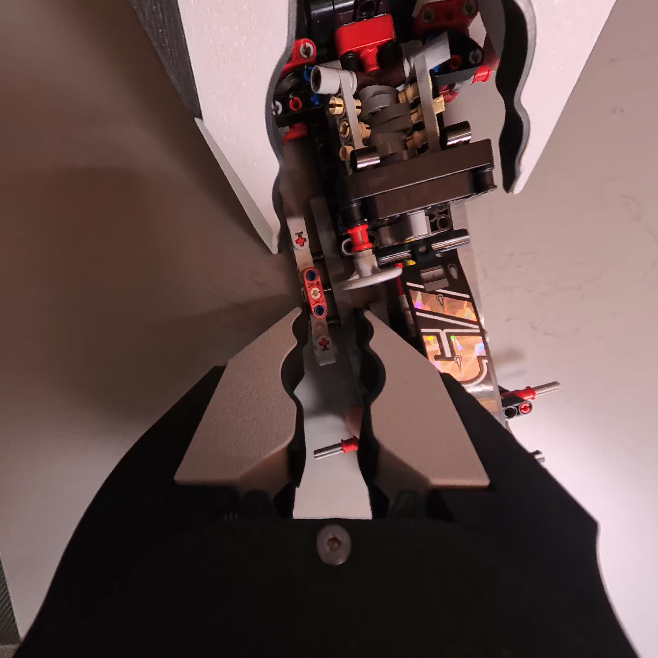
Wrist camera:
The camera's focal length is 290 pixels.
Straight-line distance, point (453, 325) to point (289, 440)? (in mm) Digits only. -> 76
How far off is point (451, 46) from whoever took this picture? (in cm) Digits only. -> 11.7
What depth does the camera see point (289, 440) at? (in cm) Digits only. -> 7.1
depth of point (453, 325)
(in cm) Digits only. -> 11.2
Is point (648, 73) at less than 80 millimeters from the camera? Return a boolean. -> false
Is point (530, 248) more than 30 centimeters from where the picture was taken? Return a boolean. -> false
